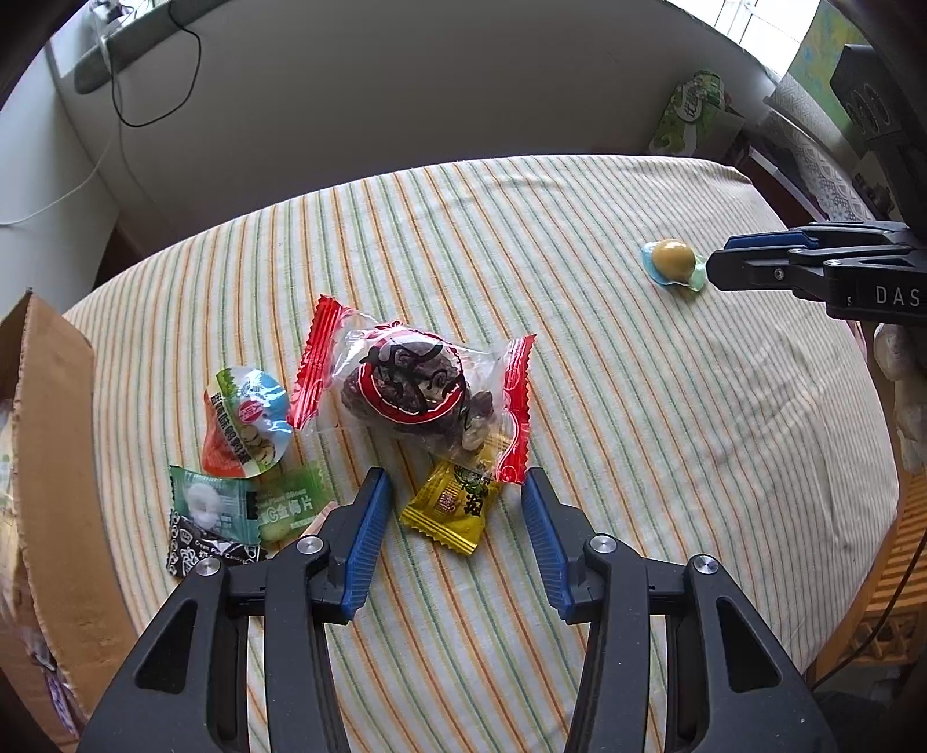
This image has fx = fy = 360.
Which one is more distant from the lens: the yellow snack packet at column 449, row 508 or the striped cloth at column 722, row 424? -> The striped cloth is the more distant one.
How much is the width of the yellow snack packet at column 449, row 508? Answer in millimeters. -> Maybe 24 millimeters.
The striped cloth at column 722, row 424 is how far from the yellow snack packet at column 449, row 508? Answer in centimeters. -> Close to 14 centimeters.
